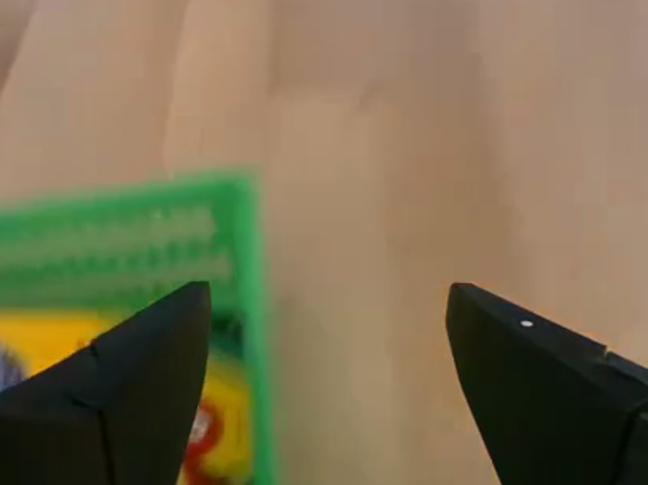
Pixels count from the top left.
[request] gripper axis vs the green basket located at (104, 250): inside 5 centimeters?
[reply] No
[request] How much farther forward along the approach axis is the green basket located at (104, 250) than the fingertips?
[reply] I'd say 2.3 inches.
